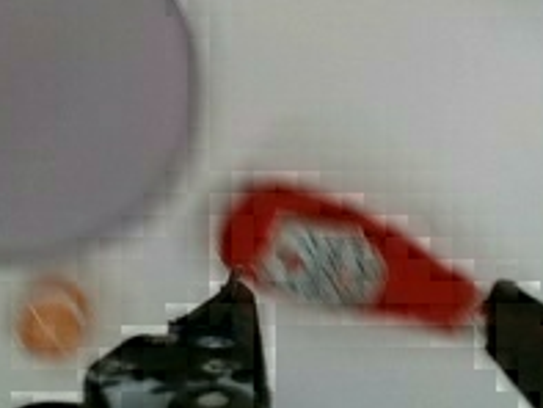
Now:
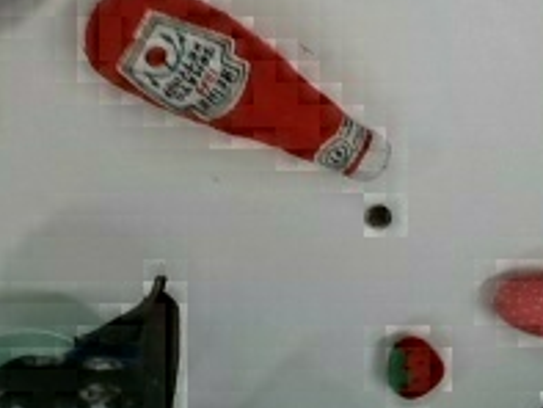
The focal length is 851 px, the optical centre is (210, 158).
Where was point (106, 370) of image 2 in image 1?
on the gripper
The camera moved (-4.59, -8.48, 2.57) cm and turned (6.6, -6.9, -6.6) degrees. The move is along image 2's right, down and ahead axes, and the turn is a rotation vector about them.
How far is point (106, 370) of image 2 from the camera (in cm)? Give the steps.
Match in image 1: it moves with the camera, so can't triangulate
Estimated depth ≈ 12.1 cm
